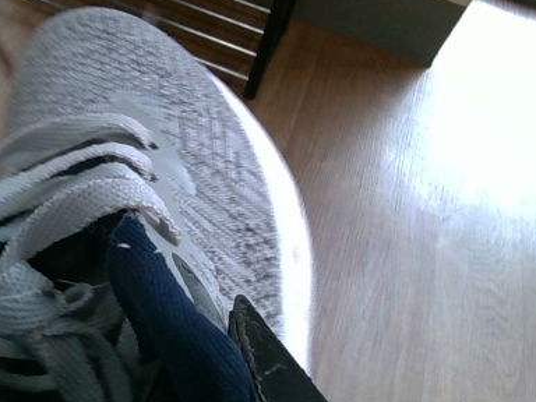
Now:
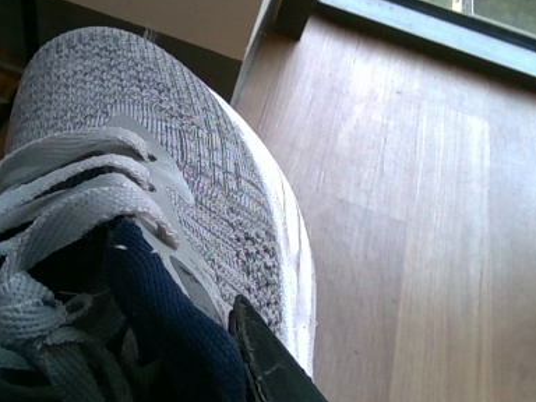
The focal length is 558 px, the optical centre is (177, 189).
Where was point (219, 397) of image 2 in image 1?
on the gripper
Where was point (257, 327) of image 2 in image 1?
on the gripper
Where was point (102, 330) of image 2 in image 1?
moved
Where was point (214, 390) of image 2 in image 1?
on the gripper
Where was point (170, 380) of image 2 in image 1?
on the gripper
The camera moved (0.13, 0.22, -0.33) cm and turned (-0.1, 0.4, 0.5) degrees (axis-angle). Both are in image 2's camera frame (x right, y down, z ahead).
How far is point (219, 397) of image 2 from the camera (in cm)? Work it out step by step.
Match in image 1: it moves with the camera, so can't triangulate
Depth by eye: about 6.7 cm
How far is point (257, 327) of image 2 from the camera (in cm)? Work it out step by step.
Match in image 1: it moves with the camera, so can't triangulate
Depth by eye: about 8.4 cm
